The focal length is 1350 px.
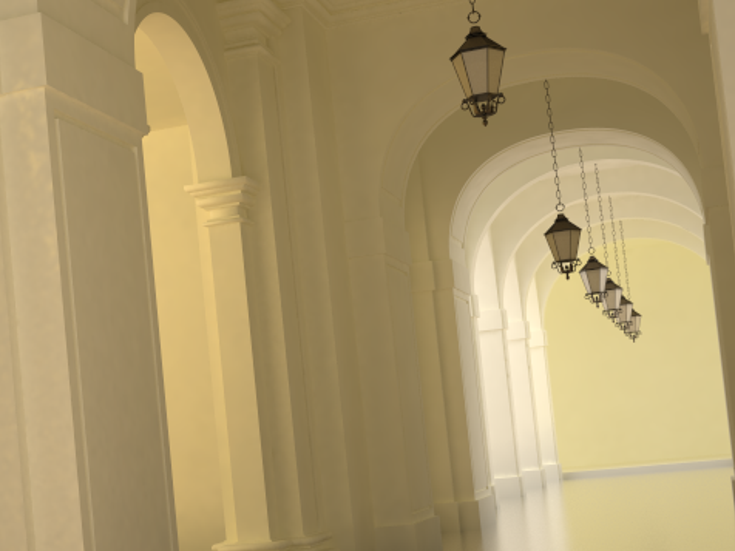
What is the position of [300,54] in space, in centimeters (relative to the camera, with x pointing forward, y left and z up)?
(1531, 77, 246)

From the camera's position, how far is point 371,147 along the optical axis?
1604 cm

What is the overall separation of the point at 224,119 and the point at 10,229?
6615 mm

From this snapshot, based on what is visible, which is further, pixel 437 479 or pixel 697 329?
pixel 697 329

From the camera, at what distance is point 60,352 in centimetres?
749

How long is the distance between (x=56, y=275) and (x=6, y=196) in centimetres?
56

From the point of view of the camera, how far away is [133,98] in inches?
350

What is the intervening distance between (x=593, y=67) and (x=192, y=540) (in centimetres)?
956

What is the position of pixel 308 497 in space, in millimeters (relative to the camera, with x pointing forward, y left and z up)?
(14299, 633, -2371)

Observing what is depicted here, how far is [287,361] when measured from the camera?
1423cm

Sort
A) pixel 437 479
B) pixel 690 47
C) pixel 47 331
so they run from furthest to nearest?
pixel 437 479 > pixel 690 47 > pixel 47 331

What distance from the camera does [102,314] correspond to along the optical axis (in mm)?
8021

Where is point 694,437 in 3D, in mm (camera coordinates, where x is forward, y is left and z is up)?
(40648, -9550, -4810)

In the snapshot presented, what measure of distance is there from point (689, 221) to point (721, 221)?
17561mm

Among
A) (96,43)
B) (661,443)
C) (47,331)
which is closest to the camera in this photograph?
(47,331)

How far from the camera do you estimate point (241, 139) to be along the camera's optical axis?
47.7 feet

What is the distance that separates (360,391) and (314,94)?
343 centimetres

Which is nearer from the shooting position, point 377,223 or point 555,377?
point 377,223

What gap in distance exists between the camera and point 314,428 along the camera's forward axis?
14.7 metres

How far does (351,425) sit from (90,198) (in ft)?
24.7

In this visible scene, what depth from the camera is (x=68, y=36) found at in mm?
8012

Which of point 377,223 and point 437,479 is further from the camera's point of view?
point 437,479

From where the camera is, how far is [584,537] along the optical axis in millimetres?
16661
